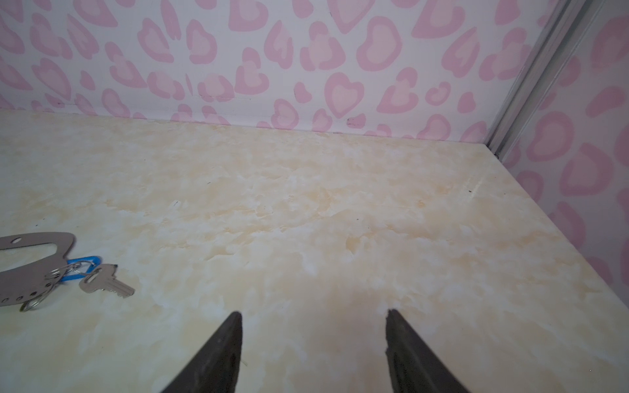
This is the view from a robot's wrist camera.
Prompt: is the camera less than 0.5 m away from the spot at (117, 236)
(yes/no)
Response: yes

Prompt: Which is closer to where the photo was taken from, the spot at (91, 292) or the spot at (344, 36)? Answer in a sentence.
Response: The spot at (91, 292) is closest.

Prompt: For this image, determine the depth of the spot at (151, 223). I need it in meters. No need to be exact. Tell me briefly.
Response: Maybe 0.26 m.

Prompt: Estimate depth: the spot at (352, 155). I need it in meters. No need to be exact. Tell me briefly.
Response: About 0.37 m.

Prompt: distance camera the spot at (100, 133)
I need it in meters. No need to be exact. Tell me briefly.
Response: Maybe 0.41 m.

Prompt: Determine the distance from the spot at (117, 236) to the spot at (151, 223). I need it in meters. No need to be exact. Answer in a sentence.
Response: I'd say 0.03 m.

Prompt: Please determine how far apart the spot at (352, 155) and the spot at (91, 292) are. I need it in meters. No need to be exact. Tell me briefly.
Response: Best guess: 0.35 m.

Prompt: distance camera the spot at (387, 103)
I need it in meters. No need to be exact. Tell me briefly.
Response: Close to 0.41 m.

